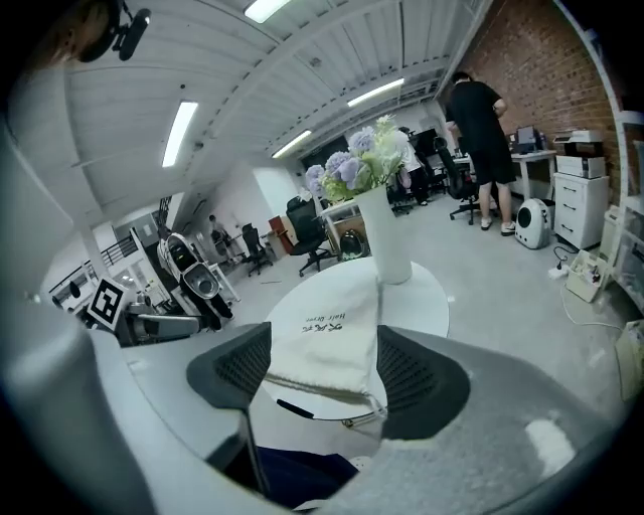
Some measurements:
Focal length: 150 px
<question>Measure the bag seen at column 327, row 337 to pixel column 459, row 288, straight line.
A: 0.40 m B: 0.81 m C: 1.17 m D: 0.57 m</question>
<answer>C</answer>
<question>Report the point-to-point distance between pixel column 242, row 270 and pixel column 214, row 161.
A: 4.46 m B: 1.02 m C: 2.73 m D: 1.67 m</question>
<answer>C</answer>
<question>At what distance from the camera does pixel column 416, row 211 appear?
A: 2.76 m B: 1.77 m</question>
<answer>A</answer>
